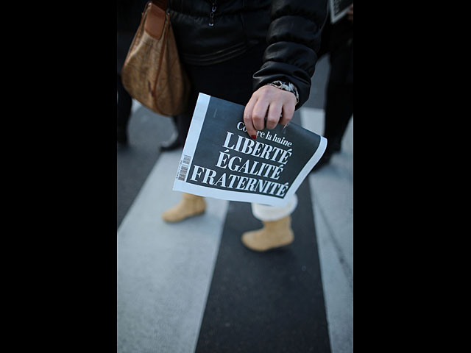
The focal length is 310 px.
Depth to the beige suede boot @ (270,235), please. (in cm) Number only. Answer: 119.9
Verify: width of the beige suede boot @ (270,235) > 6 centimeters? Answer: Yes.
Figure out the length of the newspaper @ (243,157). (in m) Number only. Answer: 0.293
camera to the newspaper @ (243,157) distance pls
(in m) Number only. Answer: 0.680
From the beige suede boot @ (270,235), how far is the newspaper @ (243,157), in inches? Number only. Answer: 23.5
